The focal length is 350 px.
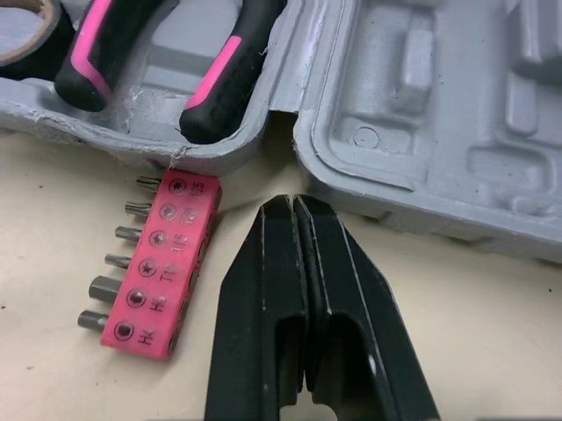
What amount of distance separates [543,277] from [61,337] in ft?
0.45

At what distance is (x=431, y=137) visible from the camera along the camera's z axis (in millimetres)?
103

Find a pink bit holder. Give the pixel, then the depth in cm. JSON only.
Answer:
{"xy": [162, 263], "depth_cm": 8.8}

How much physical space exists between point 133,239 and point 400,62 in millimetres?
98

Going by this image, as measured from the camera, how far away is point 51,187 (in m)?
0.11

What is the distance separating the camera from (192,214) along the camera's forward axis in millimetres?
93

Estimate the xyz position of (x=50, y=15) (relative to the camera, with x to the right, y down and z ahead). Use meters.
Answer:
(-0.070, -0.059, 0.101)

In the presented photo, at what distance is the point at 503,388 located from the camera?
0.09 m

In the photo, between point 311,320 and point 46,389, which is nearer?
point 311,320

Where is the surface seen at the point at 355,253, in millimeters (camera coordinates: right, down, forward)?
(14, 8, 66)

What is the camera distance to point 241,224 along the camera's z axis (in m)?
0.10

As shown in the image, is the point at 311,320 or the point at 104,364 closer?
the point at 311,320

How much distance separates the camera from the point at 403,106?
0.341ft

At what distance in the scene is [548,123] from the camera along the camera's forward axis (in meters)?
0.10

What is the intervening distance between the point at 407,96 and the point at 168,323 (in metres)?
0.09

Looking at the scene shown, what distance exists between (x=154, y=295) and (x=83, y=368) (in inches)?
1.19

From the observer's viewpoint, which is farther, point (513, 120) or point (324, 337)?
point (513, 120)

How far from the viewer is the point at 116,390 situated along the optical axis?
8.9cm
